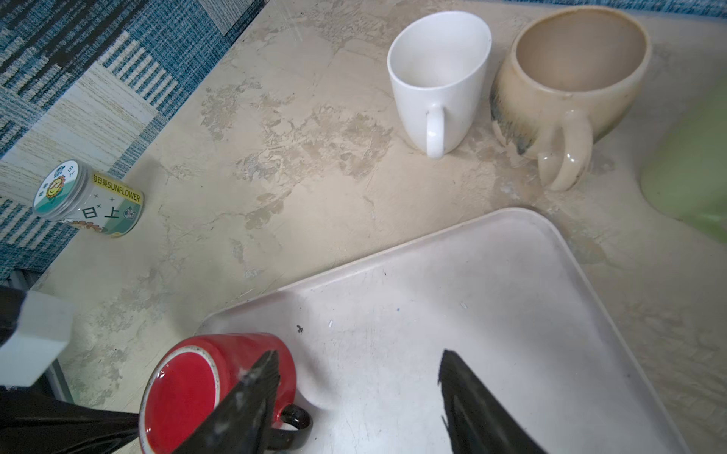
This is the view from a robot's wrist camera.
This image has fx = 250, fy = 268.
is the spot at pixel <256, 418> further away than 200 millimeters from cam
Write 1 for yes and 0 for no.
0
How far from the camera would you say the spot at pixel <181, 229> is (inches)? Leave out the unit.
14.5
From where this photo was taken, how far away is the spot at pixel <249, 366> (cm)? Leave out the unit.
19.8
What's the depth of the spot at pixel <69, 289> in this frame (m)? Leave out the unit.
0.392
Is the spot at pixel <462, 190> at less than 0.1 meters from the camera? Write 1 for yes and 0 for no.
0
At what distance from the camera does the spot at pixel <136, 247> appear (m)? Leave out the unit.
0.383
